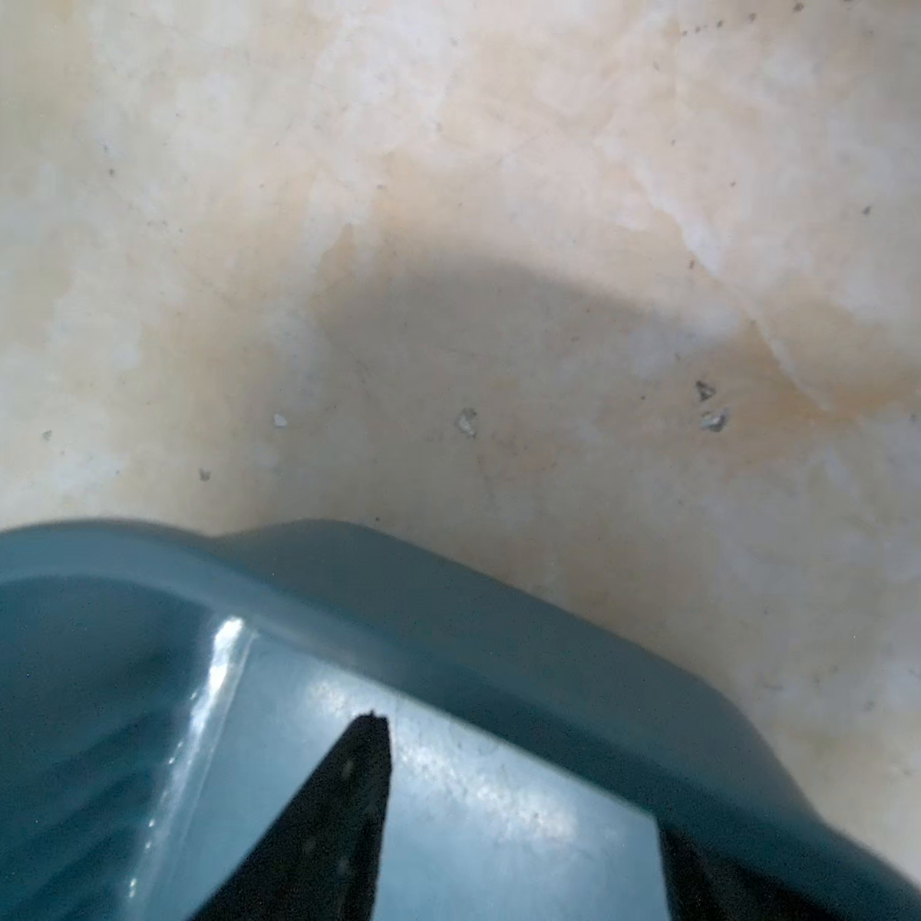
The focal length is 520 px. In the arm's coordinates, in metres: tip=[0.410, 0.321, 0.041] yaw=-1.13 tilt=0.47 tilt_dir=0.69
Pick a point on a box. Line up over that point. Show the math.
Box: at (64, 717)
Where the gripper would land: (531, 687)
Gap right in the image ~ -0.082 m
Gap up in the image ~ 0.005 m, ignoring height (the point only appears below the landing spot because of the viewpoint)
Image right, in the arm's axes = (cos(yaw), sin(yaw)) = (cos(-1.13), sin(-1.13)) = (0.427, -0.904)
Image up, in the arm's axes = (-sin(yaw), cos(yaw)) = (0.904, 0.427)
Move = gap right * image right + gap up * image up = -0.082 * (0.427, -0.904) + 0.005 * (0.904, 0.427) = (-0.030, 0.076) m
New position = tip + move = (0.410, 0.321) + (-0.030, 0.076) = (0.380, 0.397) m
Distance to move = sqrt((-0.030)**2 + 0.076**2) = 0.082 m
Lined up before moving (within 0.02 m)? 0.082 >= 0.02, so no
